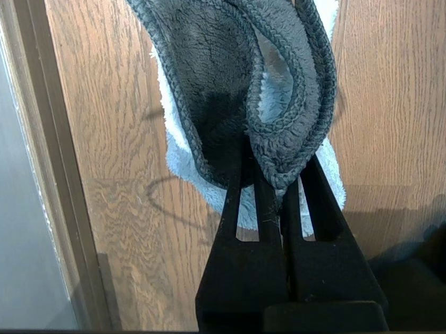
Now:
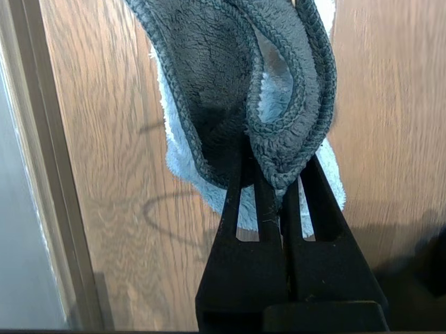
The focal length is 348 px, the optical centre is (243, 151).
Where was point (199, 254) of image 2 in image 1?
[203, 237]
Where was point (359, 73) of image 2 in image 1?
[372, 51]
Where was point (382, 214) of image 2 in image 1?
[391, 199]
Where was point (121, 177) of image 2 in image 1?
[125, 158]
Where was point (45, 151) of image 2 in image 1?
[46, 130]
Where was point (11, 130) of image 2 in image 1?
[12, 107]
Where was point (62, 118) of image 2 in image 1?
[64, 96]
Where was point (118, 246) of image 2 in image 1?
[122, 228]
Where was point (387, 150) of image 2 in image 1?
[399, 132]
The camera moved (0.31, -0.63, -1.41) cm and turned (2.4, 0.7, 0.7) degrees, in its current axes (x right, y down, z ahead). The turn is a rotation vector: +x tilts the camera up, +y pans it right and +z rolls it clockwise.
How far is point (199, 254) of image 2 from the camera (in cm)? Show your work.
Match in image 1: (203, 237)
Lens distortion: small
Corrected for the turn = (203, 237) rotated by (-2.4, -0.7, -0.7) degrees = (199, 253)
Shift in y = 253 − 254 = -1 px, too small to triangulate
Depth by eye ≈ 58.0 cm
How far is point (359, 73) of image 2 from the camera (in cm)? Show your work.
Match in image 1: (372, 51)
Lens distortion: small
Corrected for the turn = (372, 51) rotated by (-2.4, -0.7, -0.7) degrees = (365, 65)
Shift in y = 65 − 73 = -8 px, too small to triangulate
Depth by eye ≈ 46.7 cm
